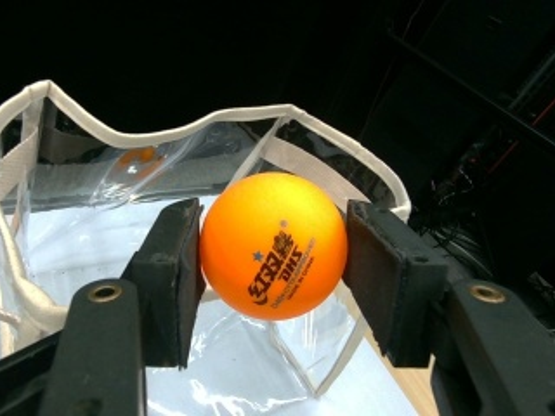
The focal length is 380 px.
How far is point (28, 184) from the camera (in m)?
0.270
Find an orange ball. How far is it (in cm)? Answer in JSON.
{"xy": [271, 238], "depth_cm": 8.7}
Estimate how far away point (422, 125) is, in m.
1.381
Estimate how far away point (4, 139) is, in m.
0.219
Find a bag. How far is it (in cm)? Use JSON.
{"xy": [73, 189], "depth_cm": 30.2}
